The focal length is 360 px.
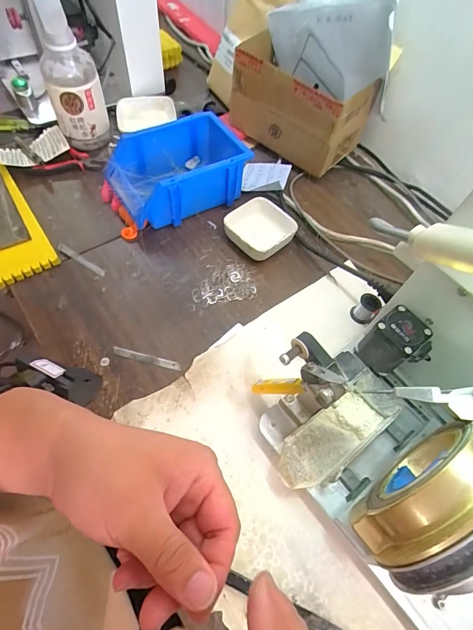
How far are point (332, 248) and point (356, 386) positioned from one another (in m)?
0.227

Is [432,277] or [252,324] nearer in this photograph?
[432,277]

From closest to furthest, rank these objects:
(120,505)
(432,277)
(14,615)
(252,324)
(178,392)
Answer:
(120,505), (14,615), (432,277), (178,392), (252,324)

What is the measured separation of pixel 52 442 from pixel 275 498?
0.741ft

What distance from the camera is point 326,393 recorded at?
268mm

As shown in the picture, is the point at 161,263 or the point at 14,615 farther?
the point at 161,263

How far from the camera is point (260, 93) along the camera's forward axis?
56.9 centimetres

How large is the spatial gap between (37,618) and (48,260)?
14.64 inches

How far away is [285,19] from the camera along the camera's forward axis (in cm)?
53.2

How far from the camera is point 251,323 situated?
447 mm

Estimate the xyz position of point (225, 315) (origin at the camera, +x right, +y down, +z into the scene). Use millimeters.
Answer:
(-14, 0, 460)

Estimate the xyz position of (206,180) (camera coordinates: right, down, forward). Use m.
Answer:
(-0.041, -0.183, 0.492)

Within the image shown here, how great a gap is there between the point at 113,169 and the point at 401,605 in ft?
1.965

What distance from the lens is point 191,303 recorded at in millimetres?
464

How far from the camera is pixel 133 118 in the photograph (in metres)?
0.661

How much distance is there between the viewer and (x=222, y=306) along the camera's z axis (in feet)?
1.532

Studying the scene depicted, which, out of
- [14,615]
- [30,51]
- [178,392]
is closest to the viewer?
[14,615]

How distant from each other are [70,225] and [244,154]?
26.7 centimetres

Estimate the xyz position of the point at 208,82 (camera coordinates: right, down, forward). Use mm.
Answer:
(-56, -469, 729)

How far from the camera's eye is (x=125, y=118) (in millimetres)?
654

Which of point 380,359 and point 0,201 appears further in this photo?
point 0,201

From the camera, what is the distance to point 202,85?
76.4 centimetres
